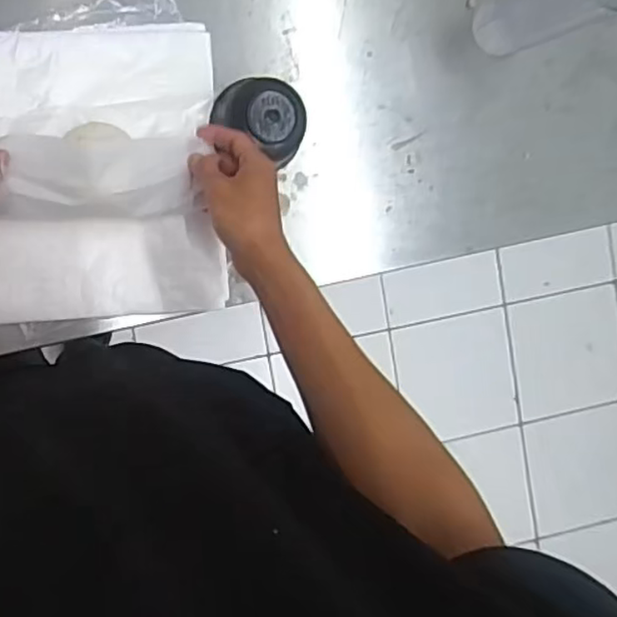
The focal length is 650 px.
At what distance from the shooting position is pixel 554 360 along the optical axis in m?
1.770

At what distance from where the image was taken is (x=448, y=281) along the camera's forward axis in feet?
5.754

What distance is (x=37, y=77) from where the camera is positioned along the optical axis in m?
0.557

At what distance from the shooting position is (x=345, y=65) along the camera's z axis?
675 mm

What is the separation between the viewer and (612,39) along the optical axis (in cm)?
76.7

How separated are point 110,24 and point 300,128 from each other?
206 millimetres

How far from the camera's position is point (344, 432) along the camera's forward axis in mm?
452

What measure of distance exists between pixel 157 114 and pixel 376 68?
0.230 metres

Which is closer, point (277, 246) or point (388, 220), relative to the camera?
point (277, 246)

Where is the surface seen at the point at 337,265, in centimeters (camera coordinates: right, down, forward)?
(2.1, -4.4, 67.6)

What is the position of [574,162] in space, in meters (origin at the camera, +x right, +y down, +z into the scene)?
(0.262, -0.154, 0.774)

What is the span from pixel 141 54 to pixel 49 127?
113 mm

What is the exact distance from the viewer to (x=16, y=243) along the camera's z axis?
1.822 ft

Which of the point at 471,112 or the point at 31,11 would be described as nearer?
the point at 31,11

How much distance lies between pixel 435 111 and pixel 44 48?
15.65 inches

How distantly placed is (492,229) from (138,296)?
1.257ft

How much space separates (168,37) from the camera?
604 mm

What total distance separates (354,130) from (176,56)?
193mm

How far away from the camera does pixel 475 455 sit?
5.953ft

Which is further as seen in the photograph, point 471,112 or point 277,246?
point 471,112

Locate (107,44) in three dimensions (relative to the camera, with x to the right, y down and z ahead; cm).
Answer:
(-19.1, -25.1, 58.2)
